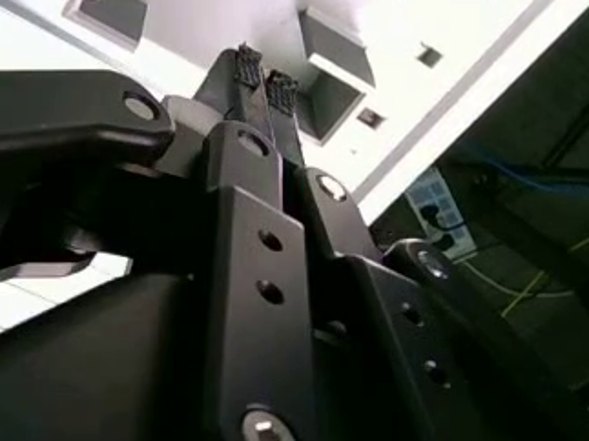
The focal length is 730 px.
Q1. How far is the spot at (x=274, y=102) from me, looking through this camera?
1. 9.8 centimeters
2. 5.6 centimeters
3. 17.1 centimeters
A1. 3

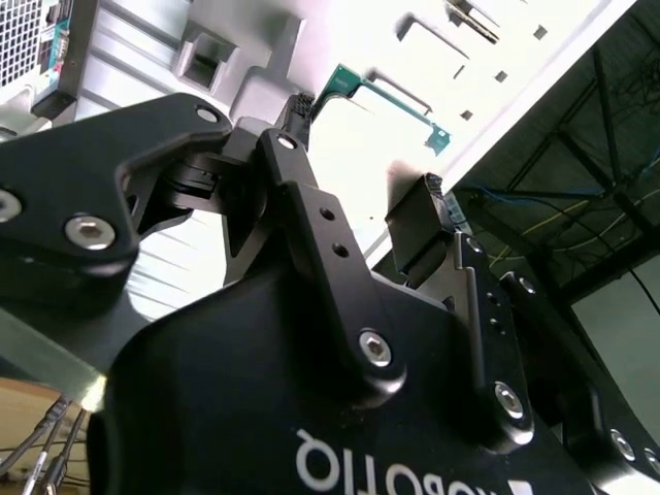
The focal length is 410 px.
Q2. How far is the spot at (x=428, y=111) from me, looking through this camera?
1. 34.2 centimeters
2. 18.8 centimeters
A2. 1

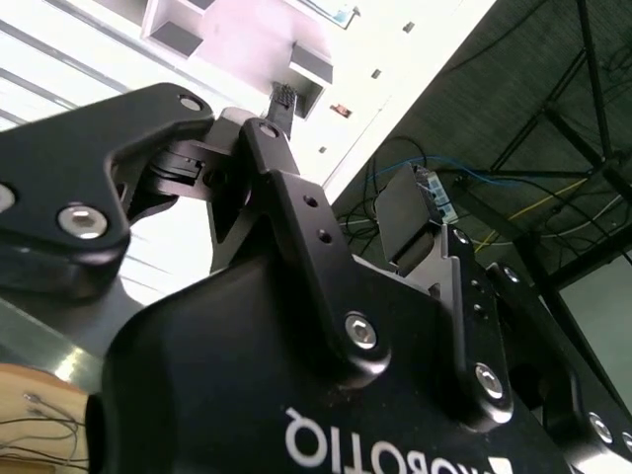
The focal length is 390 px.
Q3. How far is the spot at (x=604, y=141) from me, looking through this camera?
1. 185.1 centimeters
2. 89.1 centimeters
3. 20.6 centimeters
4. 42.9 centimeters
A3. 2

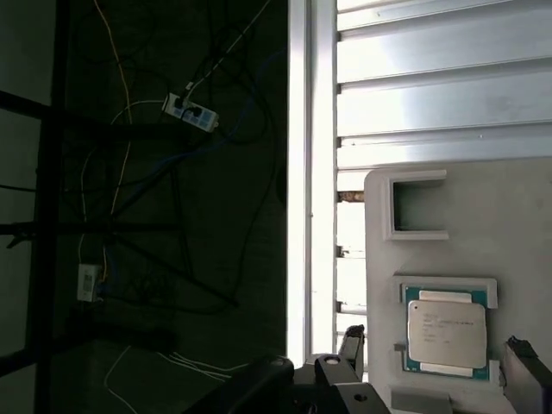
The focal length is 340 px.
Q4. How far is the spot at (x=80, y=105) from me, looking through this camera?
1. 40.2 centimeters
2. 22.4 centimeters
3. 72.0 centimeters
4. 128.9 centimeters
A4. 4

